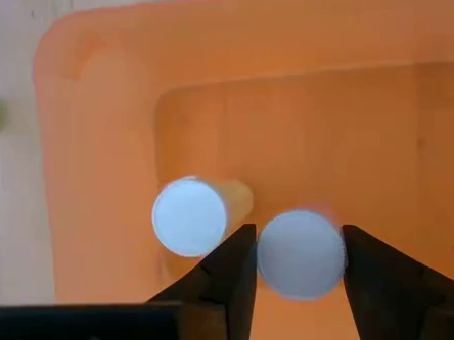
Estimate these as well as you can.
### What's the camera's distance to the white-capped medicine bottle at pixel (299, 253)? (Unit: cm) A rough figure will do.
9 cm

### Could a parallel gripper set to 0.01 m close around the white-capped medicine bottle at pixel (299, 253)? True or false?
false

